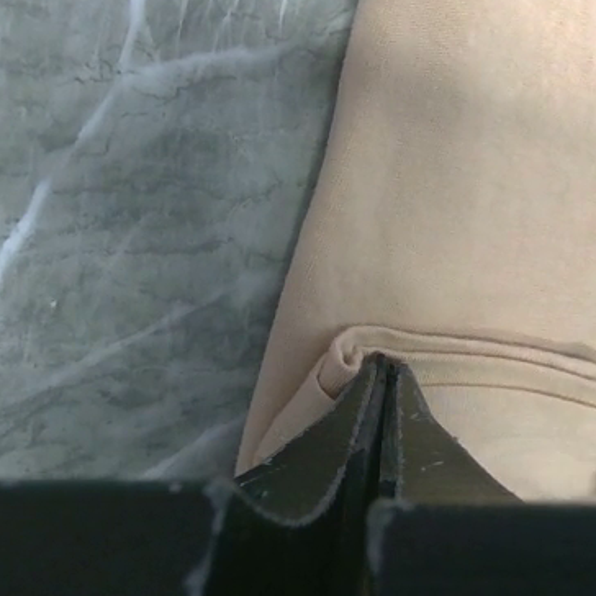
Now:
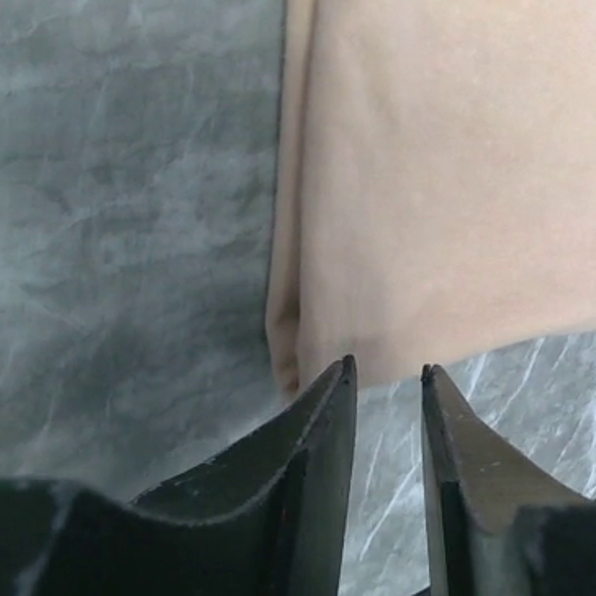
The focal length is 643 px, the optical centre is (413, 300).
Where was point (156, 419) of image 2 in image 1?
moved
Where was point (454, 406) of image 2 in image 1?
on the gripper
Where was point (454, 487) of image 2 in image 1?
on the gripper
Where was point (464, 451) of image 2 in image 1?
on the gripper
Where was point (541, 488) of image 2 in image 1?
on the gripper
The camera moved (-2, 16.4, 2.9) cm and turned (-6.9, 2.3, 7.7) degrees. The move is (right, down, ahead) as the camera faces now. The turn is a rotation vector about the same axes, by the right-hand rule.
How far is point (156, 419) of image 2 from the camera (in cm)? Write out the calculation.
Same point in image 1: it moved, so can't triangulate
Depth ~ 15.6 cm
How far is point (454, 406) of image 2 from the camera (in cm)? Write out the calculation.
Same point in image 1: it moves with the camera, so can't triangulate
Depth ~ 11.4 cm
